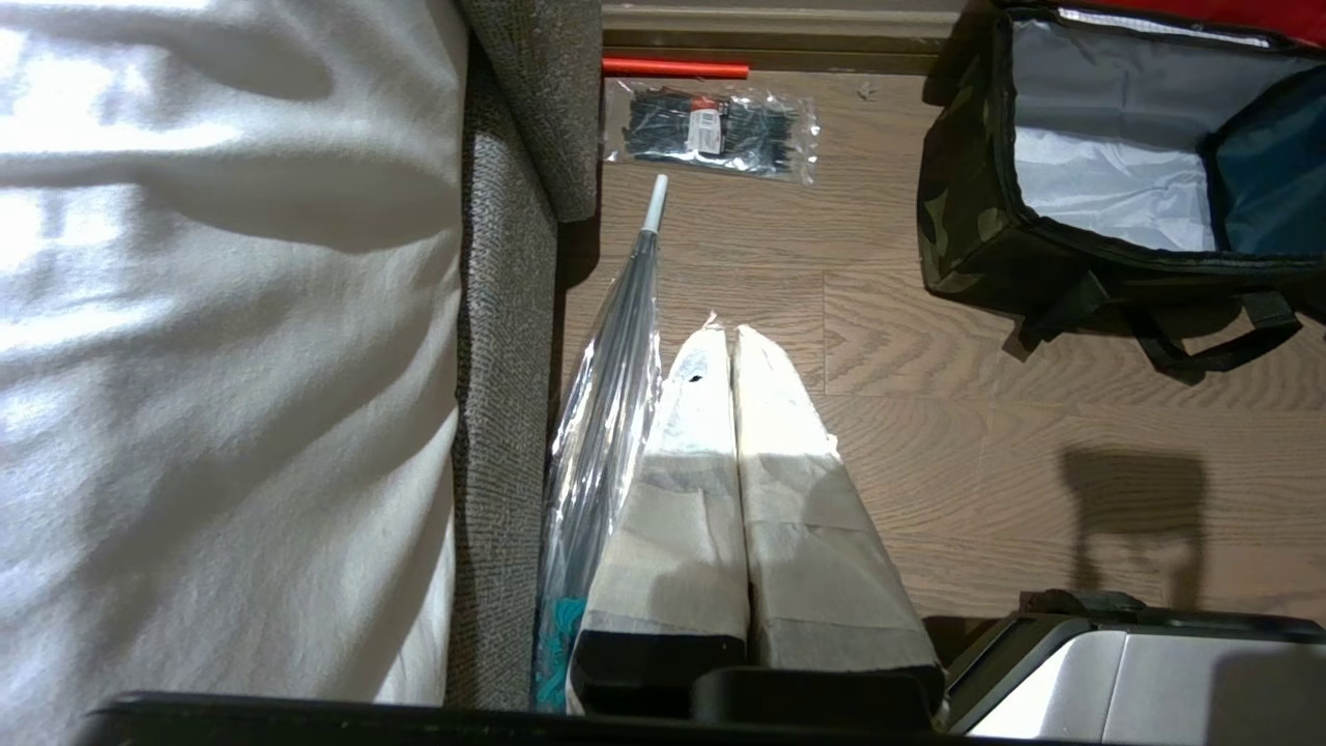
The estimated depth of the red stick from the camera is 744 mm.
